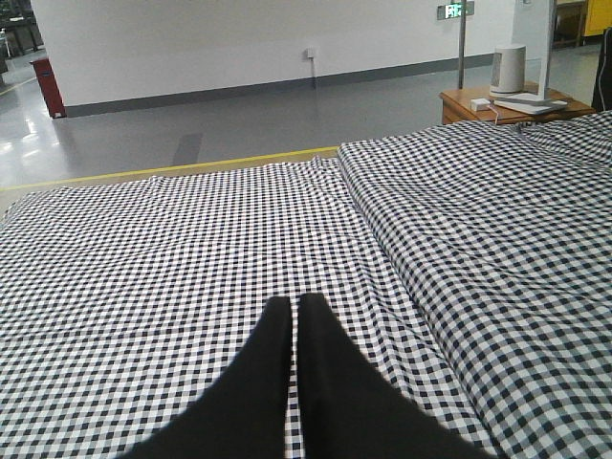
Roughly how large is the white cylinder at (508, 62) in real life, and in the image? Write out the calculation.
Physical span ≈ 18.2 cm
Endpoints: (507, 93), (509, 45)
Span in pixels = √((509 − 507)² + (93 − 45)²) = 48 px
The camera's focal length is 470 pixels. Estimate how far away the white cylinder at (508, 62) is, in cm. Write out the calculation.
Distance from the camera = focal length × physical span / span in pixels = 470 × 18.2 / 48 = 178.2 cm
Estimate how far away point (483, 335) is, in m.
0.631
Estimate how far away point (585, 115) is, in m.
1.483
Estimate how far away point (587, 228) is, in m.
0.801
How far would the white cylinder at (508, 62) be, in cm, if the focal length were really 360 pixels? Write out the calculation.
Distance from the camera = focal length × physical span / span in pixels = 360 × 18.2 / 48 = 136.5 cm
